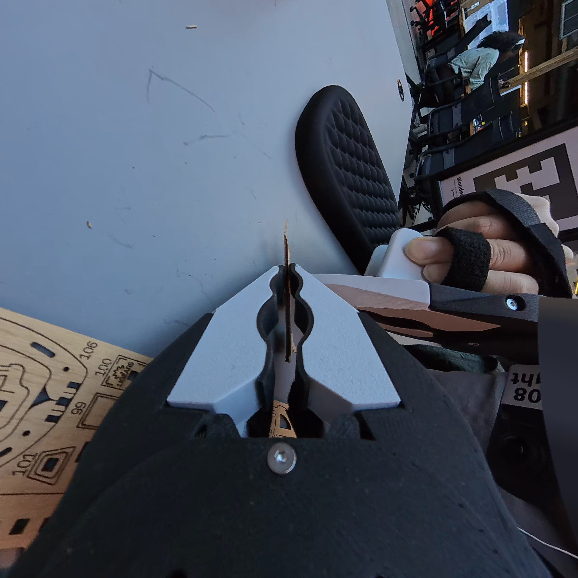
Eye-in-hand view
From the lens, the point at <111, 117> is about 3.6 in away.
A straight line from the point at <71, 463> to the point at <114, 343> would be 1.4 in long.
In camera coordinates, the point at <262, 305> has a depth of 3.9 in.
